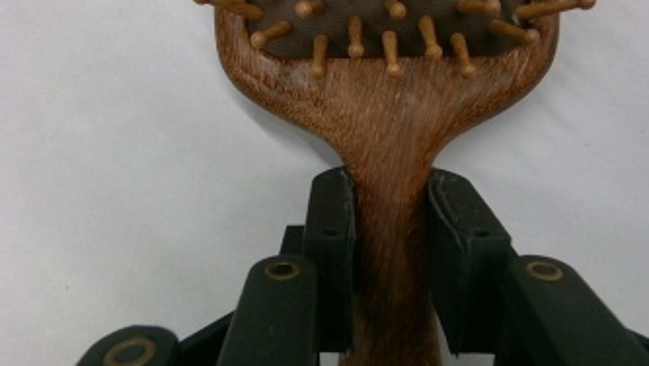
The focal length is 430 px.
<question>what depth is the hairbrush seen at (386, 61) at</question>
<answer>Roughly 3.2 in</answer>
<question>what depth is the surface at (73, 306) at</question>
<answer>Roughly 4.4 in</answer>
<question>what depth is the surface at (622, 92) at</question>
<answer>Roughly 4.2 in</answer>
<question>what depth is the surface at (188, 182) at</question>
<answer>Roughly 4.4 in</answer>
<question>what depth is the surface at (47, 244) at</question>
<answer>Roughly 4.5 in</answer>
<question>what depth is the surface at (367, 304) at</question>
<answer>Roughly 3.1 in</answer>
